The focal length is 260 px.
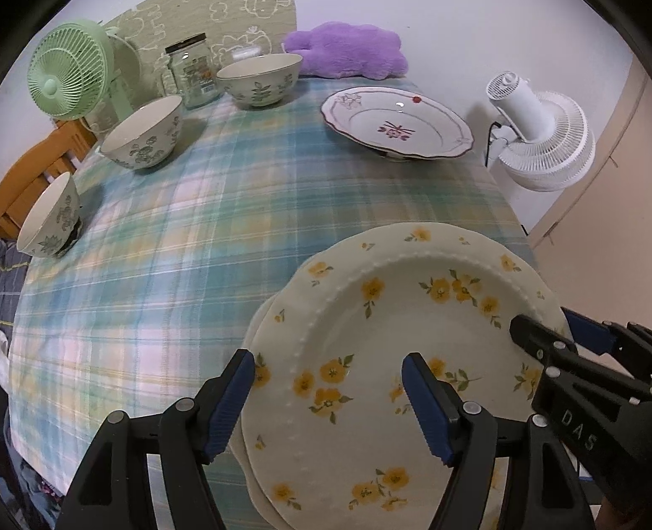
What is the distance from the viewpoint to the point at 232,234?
0.207m

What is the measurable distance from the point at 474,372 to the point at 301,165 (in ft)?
0.768

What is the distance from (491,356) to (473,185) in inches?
7.37

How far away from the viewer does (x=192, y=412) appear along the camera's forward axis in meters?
0.065

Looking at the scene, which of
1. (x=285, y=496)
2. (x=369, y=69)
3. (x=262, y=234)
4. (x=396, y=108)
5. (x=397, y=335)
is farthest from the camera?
(x=369, y=69)

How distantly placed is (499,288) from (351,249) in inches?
3.74

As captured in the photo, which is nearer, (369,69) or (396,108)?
(396,108)

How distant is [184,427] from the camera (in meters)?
0.058

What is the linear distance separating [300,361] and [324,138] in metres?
0.248

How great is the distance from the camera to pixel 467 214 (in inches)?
8.47

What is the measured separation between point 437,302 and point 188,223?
0.714ft

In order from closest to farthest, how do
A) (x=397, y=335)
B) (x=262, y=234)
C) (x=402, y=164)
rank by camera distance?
(x=397, y=335), (x=262, y=234), (x=402, y=164)

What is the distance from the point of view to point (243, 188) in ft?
0.770

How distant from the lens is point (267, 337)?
0.125 m

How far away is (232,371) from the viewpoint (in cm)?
9.2

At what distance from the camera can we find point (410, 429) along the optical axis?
115 millimetres

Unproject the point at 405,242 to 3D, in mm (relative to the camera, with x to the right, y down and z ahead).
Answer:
(45, -13, 140)

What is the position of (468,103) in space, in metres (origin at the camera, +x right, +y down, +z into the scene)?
(0.371, -0.437, 0.509)

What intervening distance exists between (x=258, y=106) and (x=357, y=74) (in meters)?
0.207

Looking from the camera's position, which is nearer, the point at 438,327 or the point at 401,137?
the point at 438,327

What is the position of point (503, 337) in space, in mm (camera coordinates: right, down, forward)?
(112, 43, 130)

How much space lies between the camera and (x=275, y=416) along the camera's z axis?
10.6 cm

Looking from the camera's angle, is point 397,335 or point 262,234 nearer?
point 397,335
